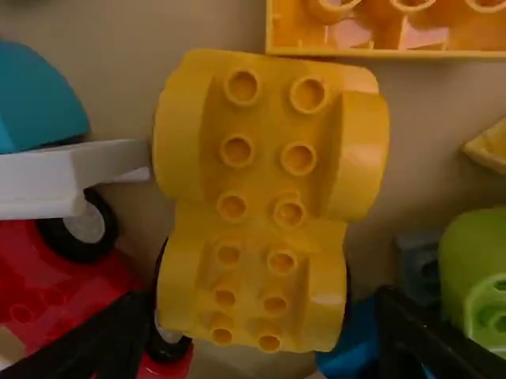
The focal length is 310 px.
Q1. Does the direction the gripper faces take it within 1.7 cm of the blue block at 351,340? (yes/no)
A1. no

Q2. What movement along the gripper's own three axes takes its tips to the red wheeled car at 47,277? Use a full sentence.
A2. In the end effector's own frame, reaching the red wheeled car at 47,277 takes a move of 7.1 cm to the left, 0.2 cm up and 0.9 cm forward.

Q3. Looking at the image, is the white block at 39,185 situated on the gripper's left or right? Use a full sentence.
A3. From the hand's current position, the white block at 39,185 is to the left.

